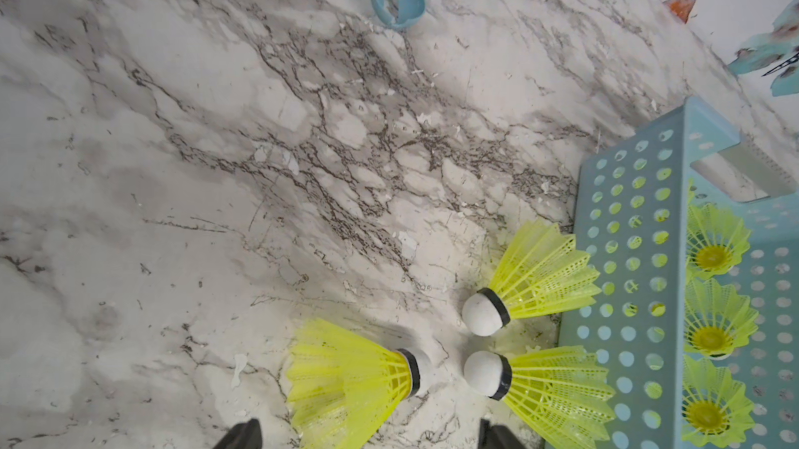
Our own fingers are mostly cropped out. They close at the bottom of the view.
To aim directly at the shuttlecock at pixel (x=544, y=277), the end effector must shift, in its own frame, down.
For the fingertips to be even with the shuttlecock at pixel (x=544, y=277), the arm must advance 11.9 centimeters.
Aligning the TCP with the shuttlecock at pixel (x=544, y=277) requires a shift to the right.
